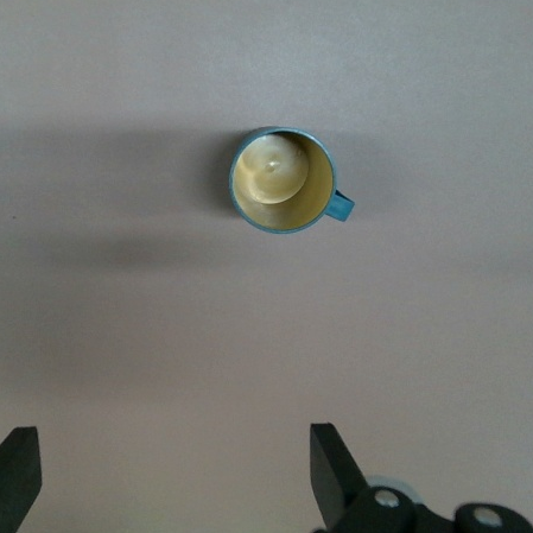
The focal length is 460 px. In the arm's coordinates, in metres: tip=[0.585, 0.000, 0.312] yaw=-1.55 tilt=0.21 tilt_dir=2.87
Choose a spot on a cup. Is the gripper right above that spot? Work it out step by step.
Cup: pixel (281, 184)
Where the gripper would land: (212, 223)
Offset right in the picture ≈ 0.068 m
Offset up in the picture ≈ 0.040 m
Picture right, in the arm's axes = (cos(yaw), sin(yaw)) = (cos(-1.55), sin(-1.55)) = (0.021, -1.000)
Picture up, in the arm's axes = (-sin(yaw), cos(yaw)) = (1.000, 0.021)
Move = offset right × picture right + offset up × picture up = 0.068 × (0.021, -1.000) + 0.040 × (1.000, 0.021) = (0.041, -0.067) m
Goal = tip + move = (0.585, 0.000) + (0.041, -0.067) = (0.626, -0.067) m
Length of the move = √(0.041² + (-0.067)²) = 0.079 m
Lined up (within 0.02 m)? 0.079 ≥ 0.02, so no
